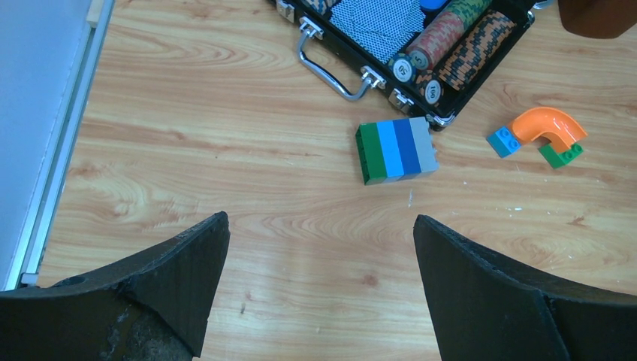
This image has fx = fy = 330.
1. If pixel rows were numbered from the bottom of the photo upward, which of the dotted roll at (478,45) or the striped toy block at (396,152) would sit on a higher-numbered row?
the dotted roll
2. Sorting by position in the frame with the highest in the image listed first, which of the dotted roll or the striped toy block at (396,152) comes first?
the dotted roll
